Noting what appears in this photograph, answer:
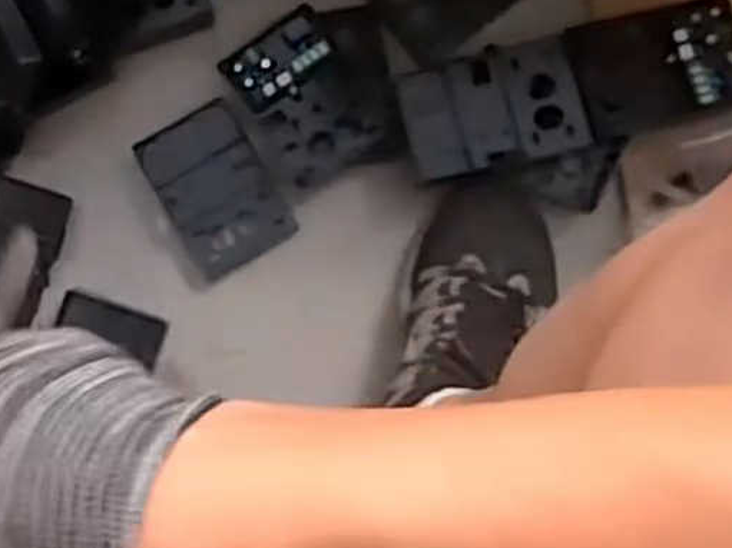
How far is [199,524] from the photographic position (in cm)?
27.1

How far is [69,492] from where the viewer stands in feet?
0.911

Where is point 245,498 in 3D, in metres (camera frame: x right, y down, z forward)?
(-0.035, 0.063, 0.272)

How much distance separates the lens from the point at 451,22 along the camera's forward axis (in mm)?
788

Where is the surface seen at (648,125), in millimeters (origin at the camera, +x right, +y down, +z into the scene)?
(201, -113, 777)

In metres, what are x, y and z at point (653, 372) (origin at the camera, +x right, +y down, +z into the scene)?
(0.094, 0.033, 0.366)

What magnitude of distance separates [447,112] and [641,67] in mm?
151

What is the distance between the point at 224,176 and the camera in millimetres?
753

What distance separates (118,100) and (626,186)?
15.63 inches

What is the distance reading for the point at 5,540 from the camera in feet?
0.914

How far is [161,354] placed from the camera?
2.470 feet

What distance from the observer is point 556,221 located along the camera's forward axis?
78.8cm

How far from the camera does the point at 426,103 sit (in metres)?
0.737

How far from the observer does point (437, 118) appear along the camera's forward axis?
73.2 cm

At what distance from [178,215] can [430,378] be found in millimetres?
233

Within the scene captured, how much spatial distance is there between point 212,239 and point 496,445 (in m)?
0.515
